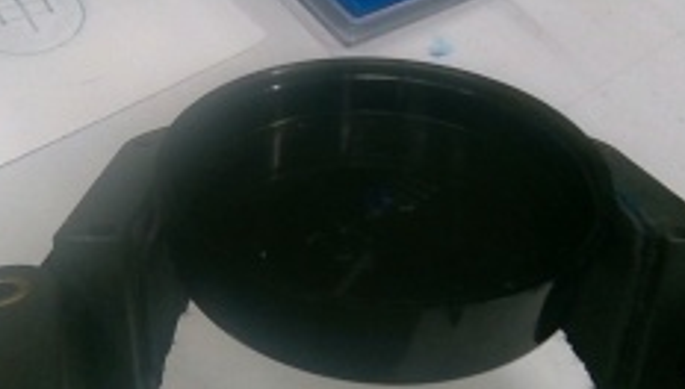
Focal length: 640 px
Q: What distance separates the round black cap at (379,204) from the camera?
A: 0.119 m.
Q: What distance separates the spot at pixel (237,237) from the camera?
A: 0.106 m.
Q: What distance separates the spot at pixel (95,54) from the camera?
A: 0.207 m.
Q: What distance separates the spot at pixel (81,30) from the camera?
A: 0.211 m.
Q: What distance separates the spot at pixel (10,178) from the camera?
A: 0.174 m.
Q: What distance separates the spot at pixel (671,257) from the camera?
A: 0.076 m.
